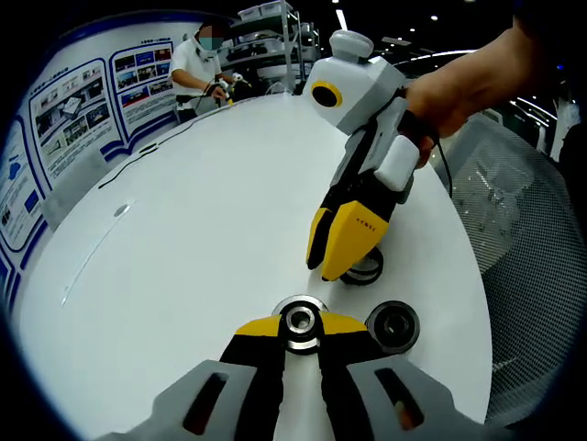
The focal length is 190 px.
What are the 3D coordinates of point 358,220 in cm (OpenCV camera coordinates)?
(3.5, -0.2, 10.9)

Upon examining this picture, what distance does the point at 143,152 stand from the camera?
59.2cm

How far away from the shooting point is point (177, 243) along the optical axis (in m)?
0.206

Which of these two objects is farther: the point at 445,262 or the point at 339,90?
the point at 445,262

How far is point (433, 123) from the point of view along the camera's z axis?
0.125 metres

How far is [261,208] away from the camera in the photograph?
0.241m

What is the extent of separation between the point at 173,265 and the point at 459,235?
343mm

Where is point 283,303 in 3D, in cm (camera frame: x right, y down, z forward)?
(-1.0, 5.6, 13.1)

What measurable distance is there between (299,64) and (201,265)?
3.040m

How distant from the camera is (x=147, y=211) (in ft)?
0.873

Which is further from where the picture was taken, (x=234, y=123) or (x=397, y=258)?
(x=234, y=123)

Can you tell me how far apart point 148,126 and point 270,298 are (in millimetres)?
2475

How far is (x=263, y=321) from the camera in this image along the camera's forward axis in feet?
0.324

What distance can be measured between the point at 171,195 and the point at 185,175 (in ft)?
0.239

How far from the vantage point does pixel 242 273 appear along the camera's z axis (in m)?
0.174

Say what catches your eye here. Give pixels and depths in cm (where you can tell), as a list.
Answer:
- person [197, 60]
- metal wheel [302, 320]: 12.7 cm

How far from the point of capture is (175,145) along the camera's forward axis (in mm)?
549

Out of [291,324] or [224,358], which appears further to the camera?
[291,324]
